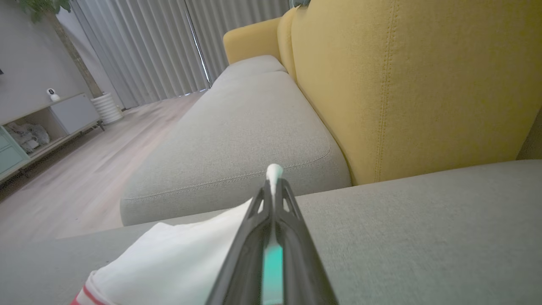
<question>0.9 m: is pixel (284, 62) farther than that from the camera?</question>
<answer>Yes.</answer>
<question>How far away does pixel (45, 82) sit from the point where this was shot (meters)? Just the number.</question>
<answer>2.22</answer>
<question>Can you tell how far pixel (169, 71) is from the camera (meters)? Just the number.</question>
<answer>3.24</answer>
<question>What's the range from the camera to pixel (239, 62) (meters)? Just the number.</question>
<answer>2.20</answer>
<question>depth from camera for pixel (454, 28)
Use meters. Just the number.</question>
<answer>0.25</answer>
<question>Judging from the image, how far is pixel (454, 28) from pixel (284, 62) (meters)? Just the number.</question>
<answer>1.53</answer>
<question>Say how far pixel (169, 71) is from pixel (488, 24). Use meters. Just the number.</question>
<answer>3.78</answer>
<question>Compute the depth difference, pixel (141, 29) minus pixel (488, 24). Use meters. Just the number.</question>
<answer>2.67</answer>
